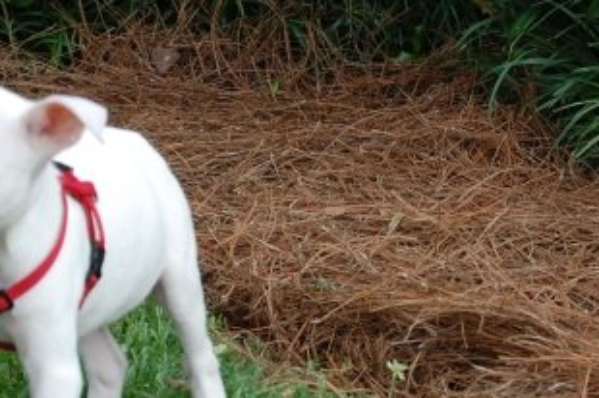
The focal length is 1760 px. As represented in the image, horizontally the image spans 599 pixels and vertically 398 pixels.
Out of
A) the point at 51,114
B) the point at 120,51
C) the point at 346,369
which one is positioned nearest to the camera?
the point at 51,114

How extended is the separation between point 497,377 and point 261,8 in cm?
340

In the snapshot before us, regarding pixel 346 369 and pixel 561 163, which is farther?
pixel 561 163

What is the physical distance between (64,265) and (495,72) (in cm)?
383

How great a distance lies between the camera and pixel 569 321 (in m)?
5.58

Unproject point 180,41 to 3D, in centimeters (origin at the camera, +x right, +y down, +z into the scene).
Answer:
(-55, -73, 824)

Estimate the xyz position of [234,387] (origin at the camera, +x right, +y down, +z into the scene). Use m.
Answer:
(-0.19, 0.54, 5.03)

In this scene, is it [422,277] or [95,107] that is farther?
[422,277]

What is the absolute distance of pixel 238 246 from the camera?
20.5 ft

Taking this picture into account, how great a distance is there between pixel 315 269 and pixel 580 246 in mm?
987

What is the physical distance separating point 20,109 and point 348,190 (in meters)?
3.28

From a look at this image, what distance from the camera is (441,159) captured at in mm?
7110

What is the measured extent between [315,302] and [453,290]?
46 cm

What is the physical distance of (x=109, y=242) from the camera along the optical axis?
4.09 metres

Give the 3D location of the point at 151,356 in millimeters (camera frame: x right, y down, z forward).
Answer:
(-442, 471, 5266)

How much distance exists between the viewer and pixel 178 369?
521 centimetres

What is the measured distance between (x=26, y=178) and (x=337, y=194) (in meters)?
3.20

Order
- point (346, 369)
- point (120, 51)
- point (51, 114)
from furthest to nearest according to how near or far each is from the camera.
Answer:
1. point (120, 51)
2. point (346, 369)
3. point (51, 114)

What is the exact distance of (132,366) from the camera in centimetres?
514

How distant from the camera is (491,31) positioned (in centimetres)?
778

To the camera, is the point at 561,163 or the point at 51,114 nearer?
the point at 51,114

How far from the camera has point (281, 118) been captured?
761 cm

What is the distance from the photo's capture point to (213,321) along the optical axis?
18.8 ft
